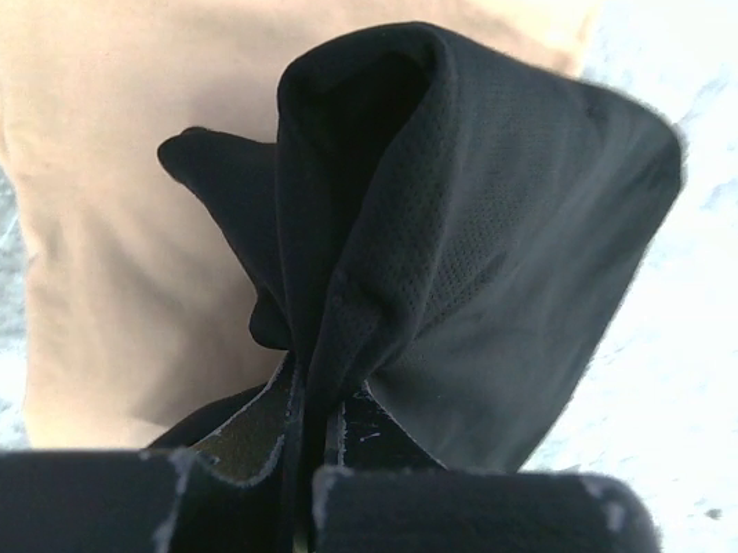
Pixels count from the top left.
Report the depth value at point (x=723, y=139). Roughly is fine.
Answer:
Maybe 321mm.
Report the depth value at point (x=72, y=322). Roughly is fine.
Answer:
Maybe 195mm.
Report the depth value at point (x=658, y=315). Roughly is fine.
Answer:
Maybe 334mm.
Report the depth value at point (x=255, y=410). Roughly is fine.
Answer:
Maybe 97mm.
Report the depth value at point (x=584, y=277). Roughly is fine.
Answer:
Maybe 268mm.
